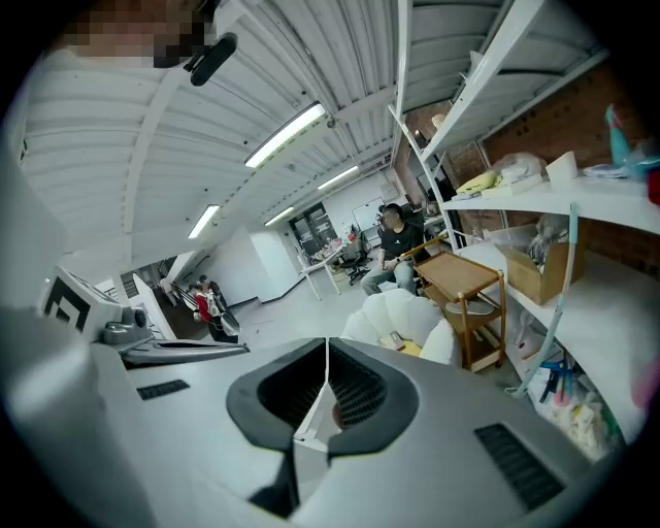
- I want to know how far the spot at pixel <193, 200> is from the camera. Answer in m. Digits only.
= 2.266
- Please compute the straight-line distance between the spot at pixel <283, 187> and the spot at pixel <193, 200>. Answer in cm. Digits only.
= 224.4
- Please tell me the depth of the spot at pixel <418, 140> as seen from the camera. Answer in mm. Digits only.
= 1019
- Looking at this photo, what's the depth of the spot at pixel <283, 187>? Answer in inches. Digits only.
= 152.4
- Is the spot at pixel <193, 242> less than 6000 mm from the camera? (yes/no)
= yes
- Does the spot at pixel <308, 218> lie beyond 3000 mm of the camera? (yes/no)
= yes
